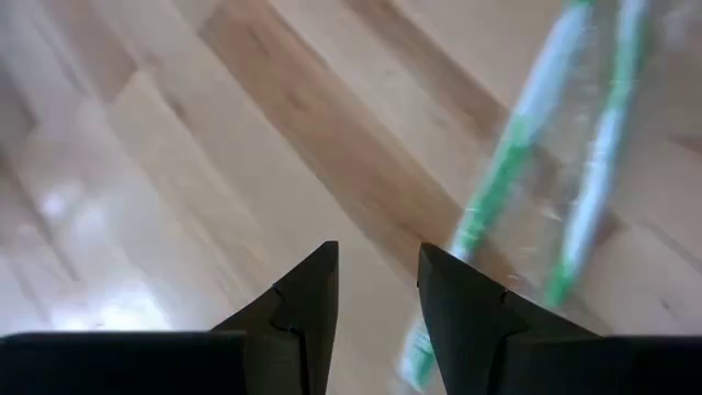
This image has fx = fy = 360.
Q: The surface at (143, 249) is it farther from camera than the surface at (24, 297)?
a: No
b: Yes
A: a
Q: For this image, determine the depth of the surface at (207, 36).
a: 0.050 m
b: 0.104 m
c: 0.024 m
d: 0.214 m
A: d
Q: Is the distance from the camera to the surface at (45, 154) greater than the distance to the surface at (535, 192)?
a: No
b: Yes
A: b
Q: What's the depth of the surface at (542, 194) in this frame?
a: 0.249 m
b: 0.155 m
A: b
Q: distance from camera to the surface at (404, 259)?
a: 0.082 m
b: 0.174 m
A: b
Q: Tell me the distance between the surface at (207, 36) and the surface at (542, 194).
a: 0.071 m
b: 0.121 m
c: 0.349 m
d: 0.205 m
A: d
